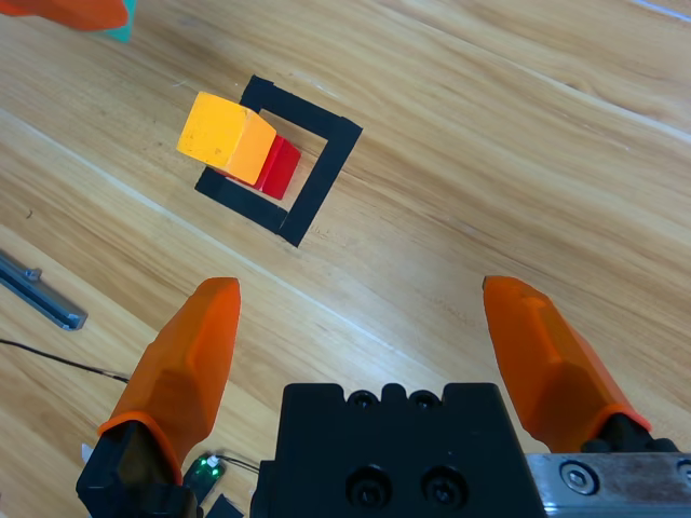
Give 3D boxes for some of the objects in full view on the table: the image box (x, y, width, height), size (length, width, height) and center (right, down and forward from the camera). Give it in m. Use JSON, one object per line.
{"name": "red cube", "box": [253, 136, 48, 64], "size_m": [0.039, 0.008, 0.041], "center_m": [-0.047, -0.064, 0.309]}

